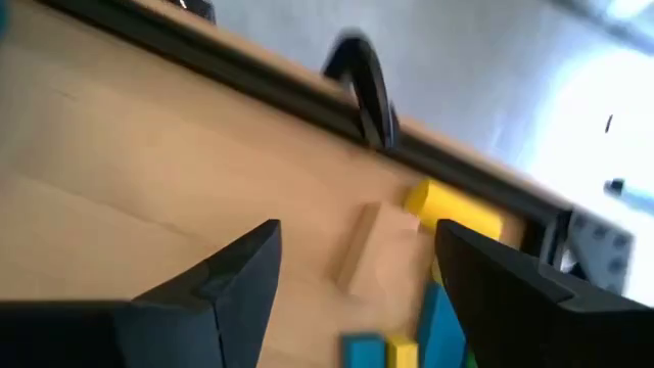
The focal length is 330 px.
The z-distance from the camera to the spot at column 337, row 156 is 24.1 centimetres.
The spot at column 52, row 18 lies at a distance from the spot at column 625, row 214 of about 46.6 centimetres.
A straight line from the spot at column 337, row 156 to the spot at column 103, row 107 would be 15.7 centimetres long.
Looking through the camera, the spot at column 459, row 101 is about 131.6 centimetres away.
From where the picture was taken, the spot at column 103, row 107 is about 21.0 centimetres away.
The Euclidean distance from the spot at column 439, row 74 to the spot at column 459, row 101 measures 13.4 centimetres.
Along the camera's viewing axis, the spot at column 625, row 214 is 29.0 centimetres out.
